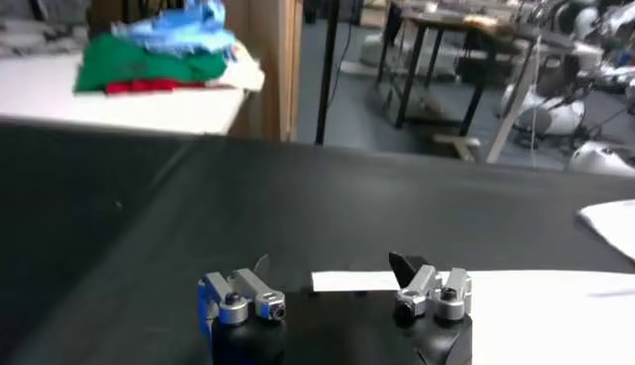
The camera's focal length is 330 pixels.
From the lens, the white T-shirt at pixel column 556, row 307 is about 309mm away.
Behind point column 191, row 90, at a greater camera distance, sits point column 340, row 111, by 1971mm.
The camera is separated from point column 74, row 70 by 692mm.
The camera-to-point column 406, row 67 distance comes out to 3590mm.
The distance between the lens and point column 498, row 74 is 3530mm.
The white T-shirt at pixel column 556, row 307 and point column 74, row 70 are 916mm apart.
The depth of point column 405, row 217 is 397mm.
